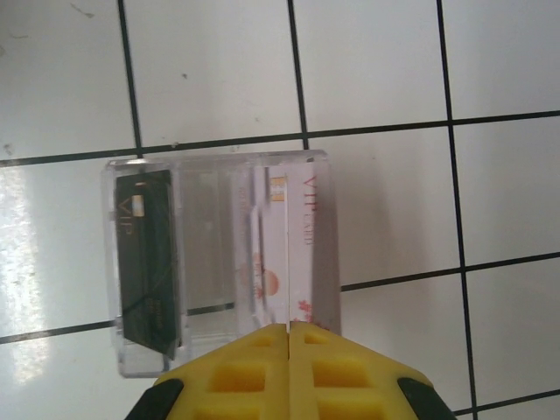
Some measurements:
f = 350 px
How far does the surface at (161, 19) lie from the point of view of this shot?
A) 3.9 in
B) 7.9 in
B
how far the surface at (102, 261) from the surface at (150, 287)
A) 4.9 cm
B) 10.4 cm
A
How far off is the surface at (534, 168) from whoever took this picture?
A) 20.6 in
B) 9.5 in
B
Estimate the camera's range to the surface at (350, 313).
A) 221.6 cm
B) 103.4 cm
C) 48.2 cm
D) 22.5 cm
D
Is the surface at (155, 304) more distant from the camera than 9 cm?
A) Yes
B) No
A
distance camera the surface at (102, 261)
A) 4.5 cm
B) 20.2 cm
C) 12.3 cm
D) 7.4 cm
B
